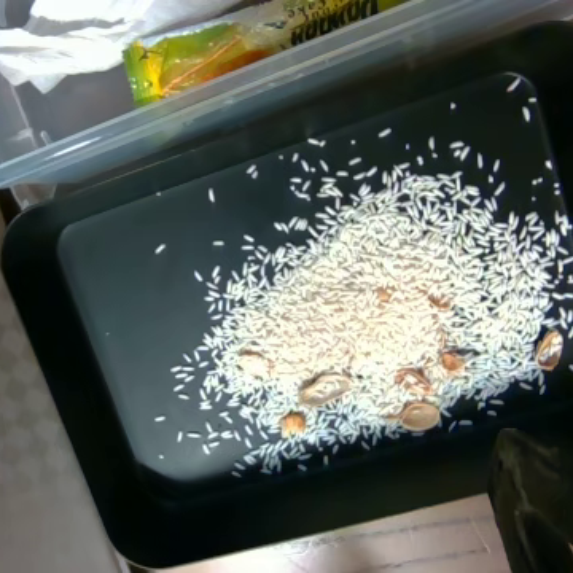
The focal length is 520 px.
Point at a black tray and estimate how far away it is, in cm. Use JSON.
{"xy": [185, 514], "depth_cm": 28.6}
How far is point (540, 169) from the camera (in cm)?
24.3
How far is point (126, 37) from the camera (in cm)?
23.1
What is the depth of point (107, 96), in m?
0.255
